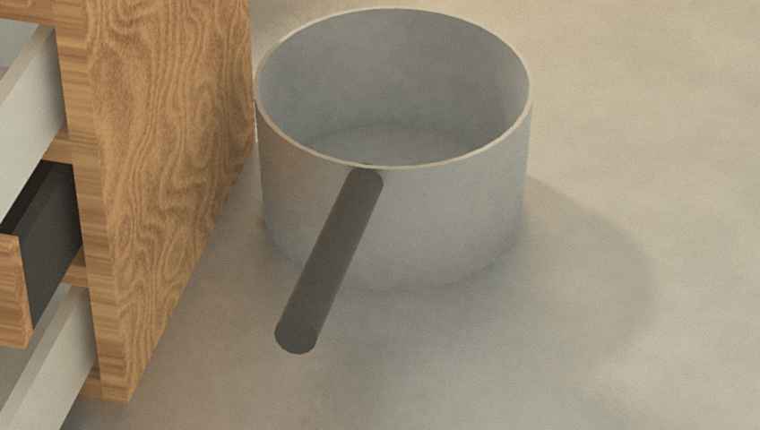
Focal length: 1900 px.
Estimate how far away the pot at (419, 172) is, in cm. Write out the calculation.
True span: about 16.1 cm
Endpoints: (262, 186), (526, 164)
Span in pixels = sqrt((526 - 262)^2 + (186 - 164)^2) = 265 px
Distance = focal length * true span / span in pixels = 1900 * 16.1 / 265 = 115.4 cm
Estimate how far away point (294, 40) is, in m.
1.194
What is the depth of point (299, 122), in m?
1.233
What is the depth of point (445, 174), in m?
1.093
